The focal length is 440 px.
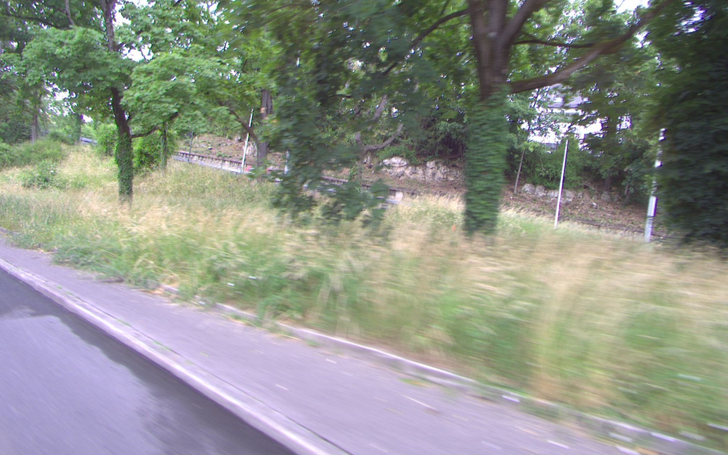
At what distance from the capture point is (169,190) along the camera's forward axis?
93.8ft

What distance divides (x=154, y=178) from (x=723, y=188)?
101 ft

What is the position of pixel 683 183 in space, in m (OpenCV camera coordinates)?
(9.15, -1.20, 12.10)

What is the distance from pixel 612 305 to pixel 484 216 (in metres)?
4.77

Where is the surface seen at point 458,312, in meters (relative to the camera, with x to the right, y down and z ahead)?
(1.06, 0.91, 4.82)

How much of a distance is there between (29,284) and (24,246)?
495 cm

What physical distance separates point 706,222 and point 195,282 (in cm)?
1302

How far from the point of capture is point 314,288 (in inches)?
235

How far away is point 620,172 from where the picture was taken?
137ft

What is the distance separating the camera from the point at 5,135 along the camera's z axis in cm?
4295

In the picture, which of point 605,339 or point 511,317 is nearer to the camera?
point 605,339

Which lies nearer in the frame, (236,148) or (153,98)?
(153,98)

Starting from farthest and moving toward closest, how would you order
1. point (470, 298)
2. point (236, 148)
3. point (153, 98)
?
point (236, 148) > point (153, 98) > point (470, 298)

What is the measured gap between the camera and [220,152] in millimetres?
51891

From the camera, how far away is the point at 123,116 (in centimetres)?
1723

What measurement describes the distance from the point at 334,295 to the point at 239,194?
23.2 meters

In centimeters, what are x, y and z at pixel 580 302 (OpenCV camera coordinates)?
(232, 77, 456)

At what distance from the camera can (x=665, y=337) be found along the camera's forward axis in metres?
3.82

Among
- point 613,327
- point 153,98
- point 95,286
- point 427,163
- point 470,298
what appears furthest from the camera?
point 427,163

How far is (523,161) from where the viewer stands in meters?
41.1

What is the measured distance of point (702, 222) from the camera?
11.8 m

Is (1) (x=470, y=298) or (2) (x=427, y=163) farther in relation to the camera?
(2) (x=427, y=163)

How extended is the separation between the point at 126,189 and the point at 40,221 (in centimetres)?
568
